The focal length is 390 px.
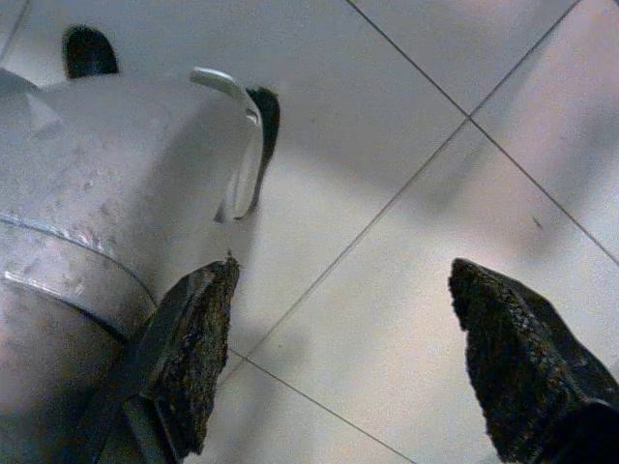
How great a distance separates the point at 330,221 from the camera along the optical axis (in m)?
0.606

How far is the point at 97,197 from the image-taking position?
10.0 centimetres

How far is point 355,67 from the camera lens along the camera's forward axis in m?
0.542

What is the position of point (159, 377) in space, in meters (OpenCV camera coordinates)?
(-0.026, 0.026, 0.067)

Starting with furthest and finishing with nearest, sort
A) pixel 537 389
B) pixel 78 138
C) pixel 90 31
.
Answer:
pixel 90 31 > pixel 78 138 > pixel 537 389

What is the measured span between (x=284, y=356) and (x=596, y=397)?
2.191 feet

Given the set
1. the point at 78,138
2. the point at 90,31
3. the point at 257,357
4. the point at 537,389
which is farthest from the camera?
the point at 257,357

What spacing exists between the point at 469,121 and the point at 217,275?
0.556 meters

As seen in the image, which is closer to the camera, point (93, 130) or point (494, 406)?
point (494, 406)

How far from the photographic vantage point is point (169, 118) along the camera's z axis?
141mm

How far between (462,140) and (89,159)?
565mm

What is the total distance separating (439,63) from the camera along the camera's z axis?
53.4 cm

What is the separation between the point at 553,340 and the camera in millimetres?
75

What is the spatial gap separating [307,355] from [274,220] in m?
0.258

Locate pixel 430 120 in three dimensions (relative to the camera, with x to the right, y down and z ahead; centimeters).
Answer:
(17.4, -15.4, 56.1)

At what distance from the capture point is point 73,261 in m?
0.088

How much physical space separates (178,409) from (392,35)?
55.4 cm

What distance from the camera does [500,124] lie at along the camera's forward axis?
1.839 feet

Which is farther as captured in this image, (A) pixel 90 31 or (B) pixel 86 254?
(A) pixel 90 31

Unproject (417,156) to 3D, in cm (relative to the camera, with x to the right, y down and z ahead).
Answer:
(15.8, -10.5, 57.5)

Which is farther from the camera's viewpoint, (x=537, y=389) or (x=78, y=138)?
(x=78, y=138)

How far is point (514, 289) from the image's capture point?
88 millimetres
